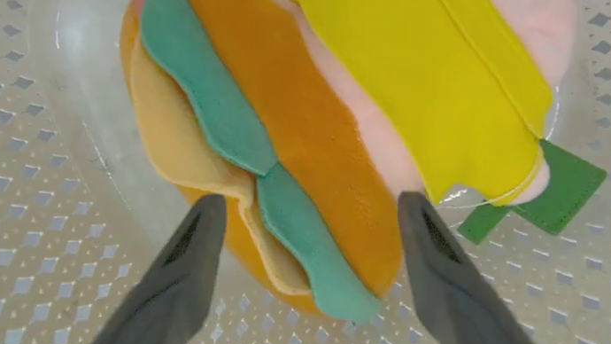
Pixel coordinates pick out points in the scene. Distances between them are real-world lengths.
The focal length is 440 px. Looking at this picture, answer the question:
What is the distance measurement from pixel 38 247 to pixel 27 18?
0.10 meters

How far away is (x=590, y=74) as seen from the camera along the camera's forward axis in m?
0.20

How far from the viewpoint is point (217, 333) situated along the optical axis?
7.39 inches

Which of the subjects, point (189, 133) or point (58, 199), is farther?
point (58, 199)

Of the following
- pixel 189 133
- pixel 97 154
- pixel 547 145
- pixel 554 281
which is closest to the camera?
pixel 189 133

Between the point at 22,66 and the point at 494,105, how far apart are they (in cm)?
19.1

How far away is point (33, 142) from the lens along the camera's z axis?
0.614ft

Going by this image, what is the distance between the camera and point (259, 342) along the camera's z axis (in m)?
0.18

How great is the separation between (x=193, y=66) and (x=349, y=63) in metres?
0.05

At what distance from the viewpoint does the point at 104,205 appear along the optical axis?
0.717ft

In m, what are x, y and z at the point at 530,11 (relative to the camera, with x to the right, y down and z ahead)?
(0.076, -0.054, 0.144)

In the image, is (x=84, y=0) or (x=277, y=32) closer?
(x=277, y=32)

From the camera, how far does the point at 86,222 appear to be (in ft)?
0.66

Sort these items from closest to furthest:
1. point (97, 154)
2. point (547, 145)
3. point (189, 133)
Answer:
point (189, 133) < point (547, 145) < point (97, 154)

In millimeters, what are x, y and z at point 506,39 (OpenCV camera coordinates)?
(67, -44, 142)

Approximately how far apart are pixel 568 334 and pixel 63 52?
0.24 m

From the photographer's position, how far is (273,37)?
5.67 inches

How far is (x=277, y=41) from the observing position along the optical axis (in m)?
0.14

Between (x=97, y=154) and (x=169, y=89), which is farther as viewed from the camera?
(x=97, y=154)

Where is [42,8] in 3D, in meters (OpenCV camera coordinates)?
(-0.118, -0.073, 0.196)

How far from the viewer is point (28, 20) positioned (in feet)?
0.62

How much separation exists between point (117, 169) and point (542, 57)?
20.2 centimetres

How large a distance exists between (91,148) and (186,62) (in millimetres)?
111
